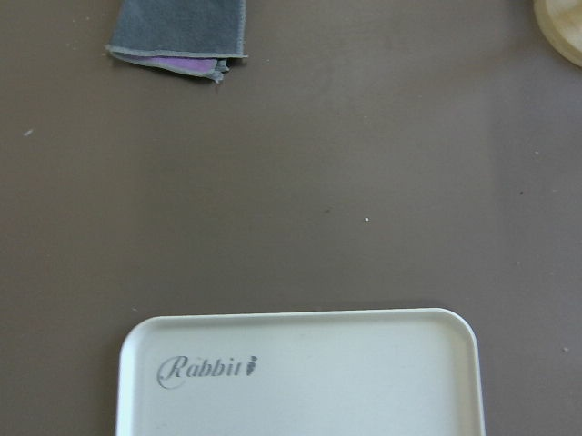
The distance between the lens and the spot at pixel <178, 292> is 38.3 centimetres.
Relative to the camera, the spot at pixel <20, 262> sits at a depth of 38.9 centimetres.
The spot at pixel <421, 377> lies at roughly 36.7 centimetres from the camera.
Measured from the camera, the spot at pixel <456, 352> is 37.0 centimetres away.
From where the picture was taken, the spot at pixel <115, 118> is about 41.5 centimetres away.
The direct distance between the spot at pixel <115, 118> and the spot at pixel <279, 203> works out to 18.5 centimetres.
